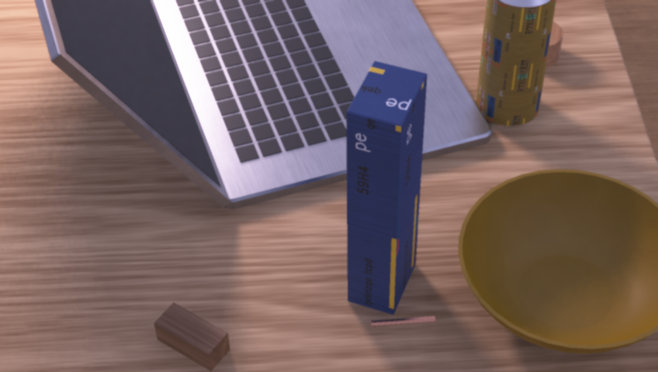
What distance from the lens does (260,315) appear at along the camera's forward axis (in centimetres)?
87.0

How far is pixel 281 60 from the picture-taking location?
103.8cm

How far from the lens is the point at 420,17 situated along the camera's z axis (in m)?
1.076

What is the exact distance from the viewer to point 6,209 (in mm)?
943

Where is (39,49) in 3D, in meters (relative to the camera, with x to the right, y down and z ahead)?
(-0.259, -0.122, 1.072)

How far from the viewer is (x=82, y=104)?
3.358 ft

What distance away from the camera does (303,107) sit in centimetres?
99.8

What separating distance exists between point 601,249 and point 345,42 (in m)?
0.302

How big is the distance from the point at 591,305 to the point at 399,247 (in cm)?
15.5

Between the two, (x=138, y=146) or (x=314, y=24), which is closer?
(x=138, y=146)

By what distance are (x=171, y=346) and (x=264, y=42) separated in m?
0.321

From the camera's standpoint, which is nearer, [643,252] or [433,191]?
[643,252]

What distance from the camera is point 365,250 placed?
0.825 metres

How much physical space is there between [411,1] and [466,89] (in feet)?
0.410

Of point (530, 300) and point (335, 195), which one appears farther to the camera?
point (335, 195)

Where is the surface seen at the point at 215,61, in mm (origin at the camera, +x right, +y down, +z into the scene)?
(-98, -108, 1039)

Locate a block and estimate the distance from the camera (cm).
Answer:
(192, 336), 83.2 cm

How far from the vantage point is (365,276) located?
0.846 m
